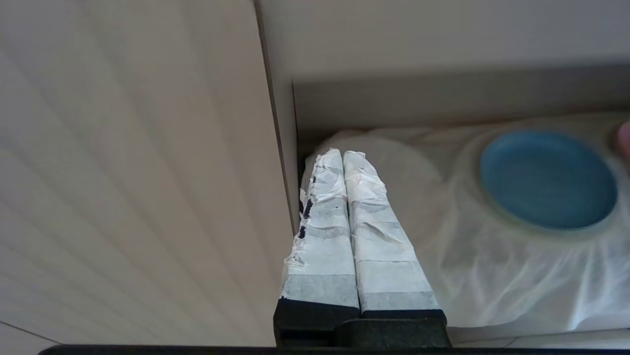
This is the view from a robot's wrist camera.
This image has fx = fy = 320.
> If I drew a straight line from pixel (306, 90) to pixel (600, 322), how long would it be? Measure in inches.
about 23.9 inches
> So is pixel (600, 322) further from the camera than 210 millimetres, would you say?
yes
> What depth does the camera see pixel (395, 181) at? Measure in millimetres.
about 530 millimetres
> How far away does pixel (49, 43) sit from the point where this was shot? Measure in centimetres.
about 14.8 centimetres
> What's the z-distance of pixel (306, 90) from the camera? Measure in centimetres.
about 53.0 centimetres
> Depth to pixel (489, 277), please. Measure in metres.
about 0.466 metres
